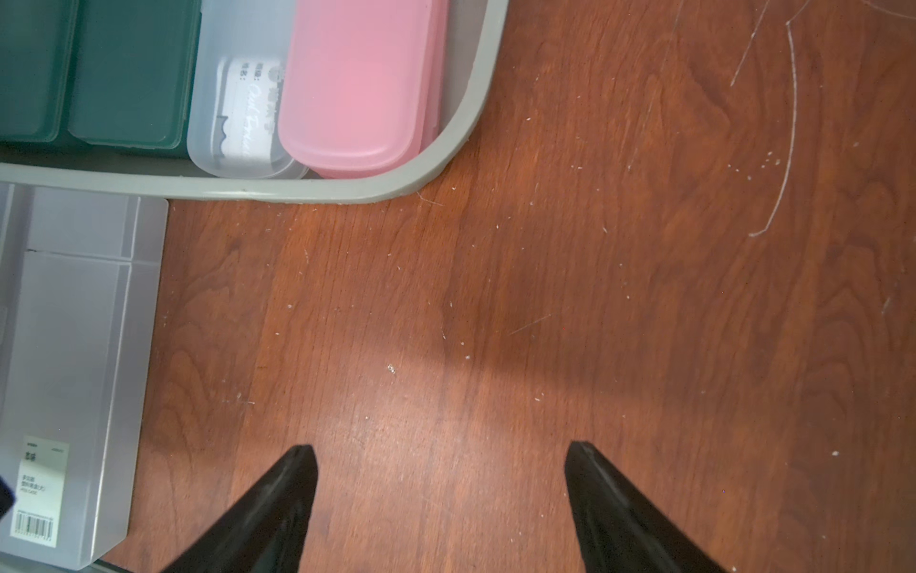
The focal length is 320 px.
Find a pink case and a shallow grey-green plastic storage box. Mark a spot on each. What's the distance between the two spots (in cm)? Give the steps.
Pink case: at (367, 48), depth ≈ 15.4 cm
Shallow grey-green plastic storage box: at (144, 180), depth ≈ 14.6 cm
Gap across the image ≈ 11.7 cm
Depth gap = 15.4 - 14.6 = 0.8 cm
Total distance = √(gap across the image² + depth gap²) = √(11.7² + 0.8²) = 11.7 cm
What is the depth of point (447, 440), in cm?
18.8
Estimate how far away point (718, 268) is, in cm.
18.1
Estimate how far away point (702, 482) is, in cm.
17.6
